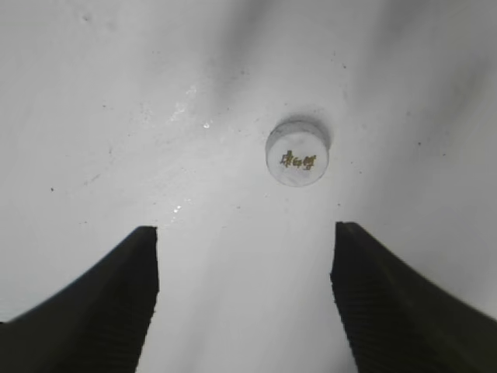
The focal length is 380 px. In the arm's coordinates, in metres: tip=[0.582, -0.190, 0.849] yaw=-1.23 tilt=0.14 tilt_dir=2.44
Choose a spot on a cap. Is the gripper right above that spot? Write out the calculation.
Cap: pixel (297, 152)
Spot straight below the gripper: (262, 153)
Error right in the image ≈ 0.016 m
Error up in the image ≈ 0.007 m
Image right, in the arm's axes = (cos(yaw), sin(yaw)) = (cos(-1.23), sin(-1.23)) = (0.334, -0.942)
Image up, in the arm's axes = (-sin(yaw), cos(yaw)) = (0.942, 0.334)
Move = error right × image right + error up × image up = 0.016 × (0.334, -0.942) + 0.007 × (0.942, 0.334) = (0.012, -0.013) m
Target = tip + move = (0.582, -0.190) + (0.012, -0.013) = (0.594, -0.203) m
Length of the move = √(0.012² + (-0.013)²) = 0.018 m
Lined up (within 0.02 m)? 0.018 < 0.02, so yes
